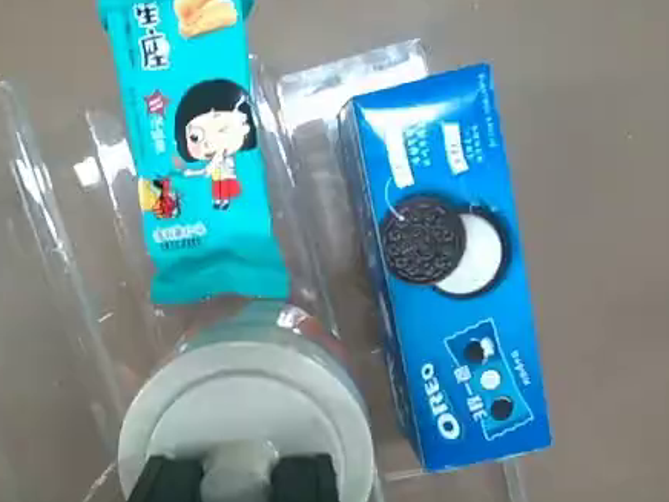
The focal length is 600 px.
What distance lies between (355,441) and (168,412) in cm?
5.7

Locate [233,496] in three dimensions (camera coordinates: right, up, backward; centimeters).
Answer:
(-2.7, -6.6, -15.4)

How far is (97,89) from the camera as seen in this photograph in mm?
322

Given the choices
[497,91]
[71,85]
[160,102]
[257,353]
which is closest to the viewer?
[257,353]

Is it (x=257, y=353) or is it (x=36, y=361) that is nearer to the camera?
(x=257, y=353)

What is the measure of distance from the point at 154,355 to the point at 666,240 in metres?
0.307

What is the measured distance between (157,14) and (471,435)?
0.219 m

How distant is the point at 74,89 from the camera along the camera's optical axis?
321mm

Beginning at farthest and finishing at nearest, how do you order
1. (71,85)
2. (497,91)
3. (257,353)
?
(497,91) → (71,85) → (257,353)

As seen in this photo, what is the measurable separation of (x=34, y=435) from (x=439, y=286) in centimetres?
25.6

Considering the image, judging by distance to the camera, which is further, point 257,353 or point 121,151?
point 121,151

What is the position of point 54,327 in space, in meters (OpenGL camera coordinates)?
(-0.164, -0.045, -0.331)

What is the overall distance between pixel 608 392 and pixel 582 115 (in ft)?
0.541

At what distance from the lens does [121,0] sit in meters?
0.210

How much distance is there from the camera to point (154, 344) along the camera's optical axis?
0.338 metres

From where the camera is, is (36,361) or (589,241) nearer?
(36,361)

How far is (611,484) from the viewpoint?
0.377 meters

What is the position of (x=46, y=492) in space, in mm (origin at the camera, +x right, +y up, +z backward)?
(-177, -149, -340)

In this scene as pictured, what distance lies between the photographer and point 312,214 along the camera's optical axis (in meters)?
0.338

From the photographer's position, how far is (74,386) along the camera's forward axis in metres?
0.336

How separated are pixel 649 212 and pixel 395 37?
0.178 metres

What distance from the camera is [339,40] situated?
13.12 inches

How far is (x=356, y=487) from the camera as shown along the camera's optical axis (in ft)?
0.585
